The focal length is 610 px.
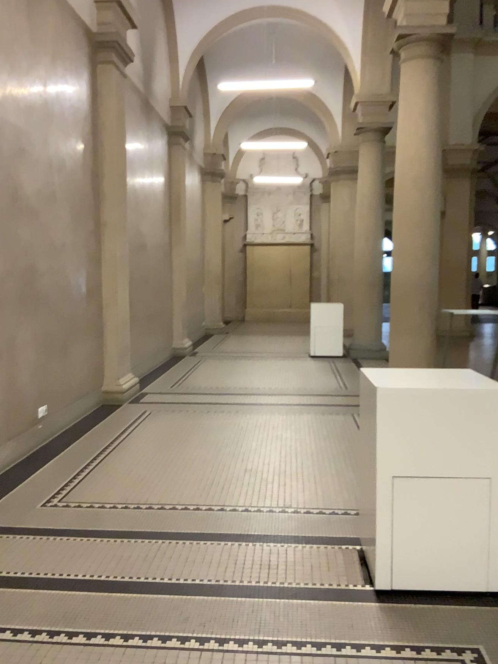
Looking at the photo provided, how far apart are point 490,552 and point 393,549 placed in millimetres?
451

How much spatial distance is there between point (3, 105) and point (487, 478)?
4.25 m

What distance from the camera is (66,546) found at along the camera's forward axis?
3.39 m

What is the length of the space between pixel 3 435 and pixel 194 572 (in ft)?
7.66

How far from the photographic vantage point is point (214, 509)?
3.92 meters

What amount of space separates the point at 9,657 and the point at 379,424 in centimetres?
181

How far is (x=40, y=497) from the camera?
4139 millimetres

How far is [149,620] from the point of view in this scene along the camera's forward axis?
8.74 ft

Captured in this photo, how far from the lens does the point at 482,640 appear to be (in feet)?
8.30

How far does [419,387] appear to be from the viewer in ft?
9.44

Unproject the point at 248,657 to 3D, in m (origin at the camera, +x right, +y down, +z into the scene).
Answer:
(0.00, 1.28, 2.41)

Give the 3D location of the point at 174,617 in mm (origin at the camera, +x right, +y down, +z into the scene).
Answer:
(-326, 1255, 2683)

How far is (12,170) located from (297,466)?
3203 millimetres

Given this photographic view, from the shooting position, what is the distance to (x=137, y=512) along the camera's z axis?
388 centimetres

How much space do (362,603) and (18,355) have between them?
3.35m

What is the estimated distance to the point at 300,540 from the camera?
11.3ft

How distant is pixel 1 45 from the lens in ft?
15.0

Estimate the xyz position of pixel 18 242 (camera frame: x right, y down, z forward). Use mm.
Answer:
(-1847, -721, 4874)
